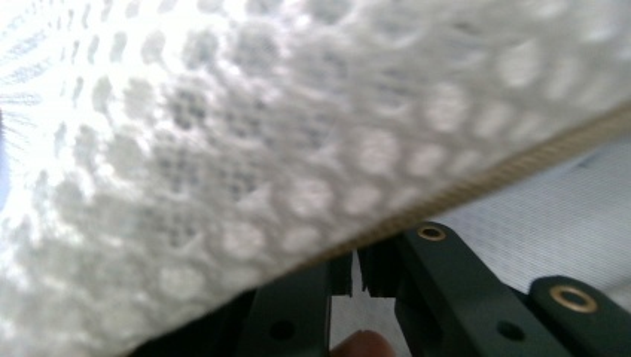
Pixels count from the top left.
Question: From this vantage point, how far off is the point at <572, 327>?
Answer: Around 0.050m.

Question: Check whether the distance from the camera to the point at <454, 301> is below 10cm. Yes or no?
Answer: Yes

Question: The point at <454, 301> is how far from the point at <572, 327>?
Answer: Approximately 0.017m.

